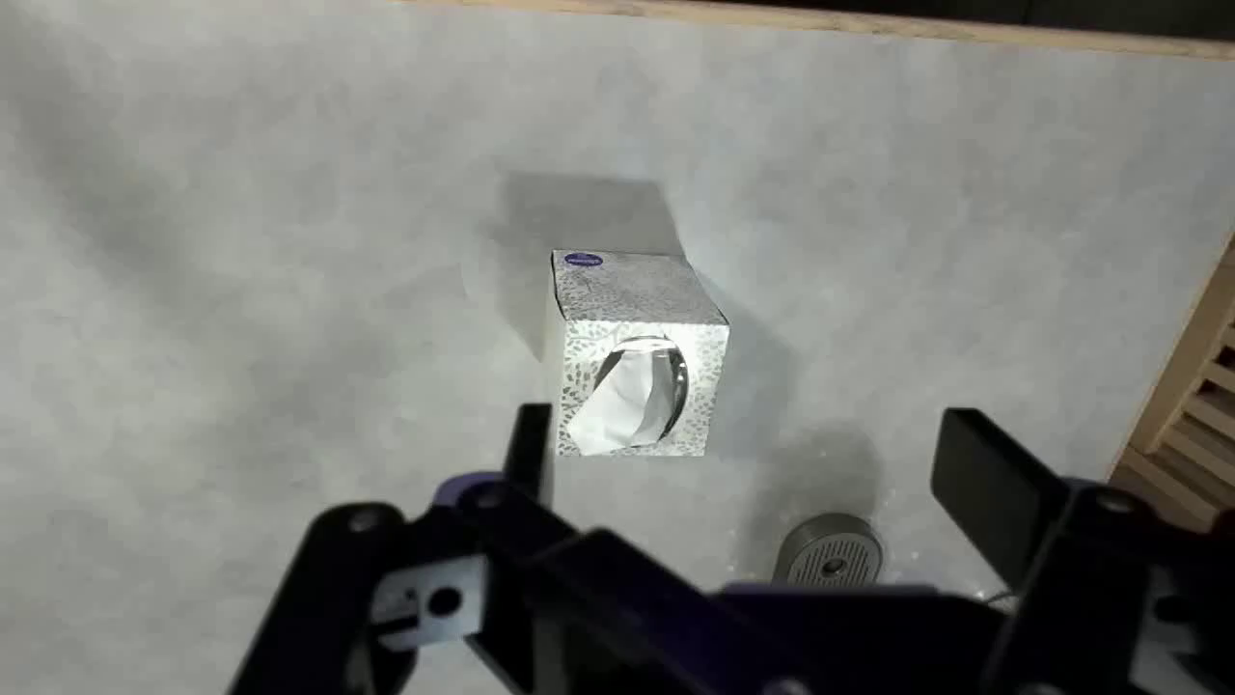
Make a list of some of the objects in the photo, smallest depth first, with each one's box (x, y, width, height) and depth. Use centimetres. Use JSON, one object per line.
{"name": "white tissue box", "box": [544, 250, 185, 206], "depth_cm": 47.6}
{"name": "gray round speaker", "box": [774, 514, 109, 74], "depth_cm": 74.9}
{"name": "wooden slatted crate", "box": [1111, 246, 124, 284], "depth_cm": 110.0}

